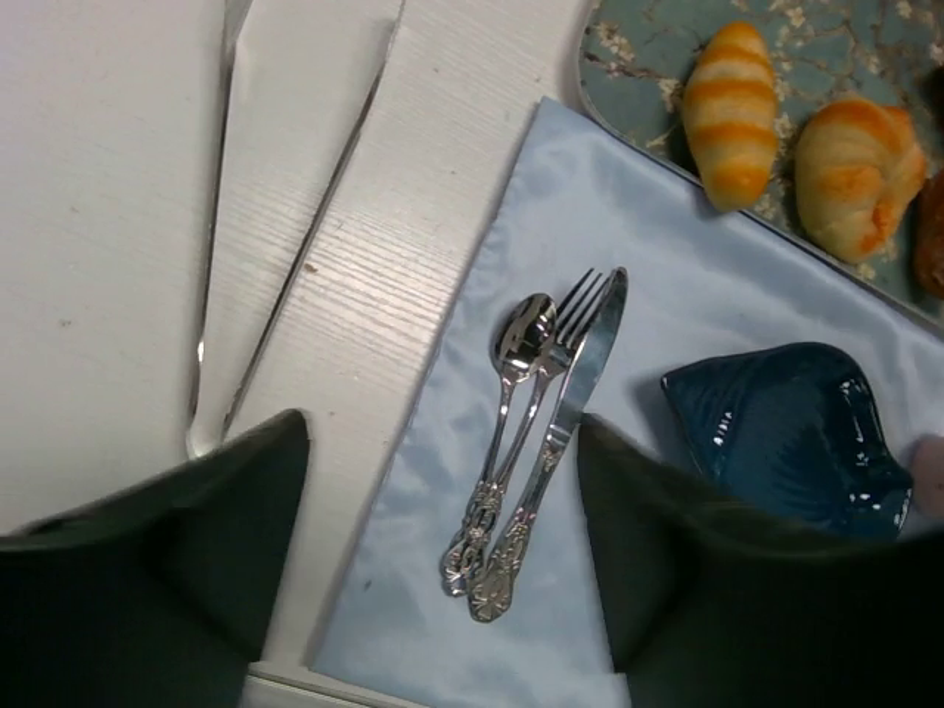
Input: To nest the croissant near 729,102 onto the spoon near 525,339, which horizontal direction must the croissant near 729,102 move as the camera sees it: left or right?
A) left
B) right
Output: A
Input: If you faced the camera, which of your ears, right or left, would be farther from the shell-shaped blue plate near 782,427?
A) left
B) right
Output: B
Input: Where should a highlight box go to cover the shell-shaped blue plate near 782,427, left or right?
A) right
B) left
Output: A
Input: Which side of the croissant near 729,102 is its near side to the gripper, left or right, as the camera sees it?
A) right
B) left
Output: B
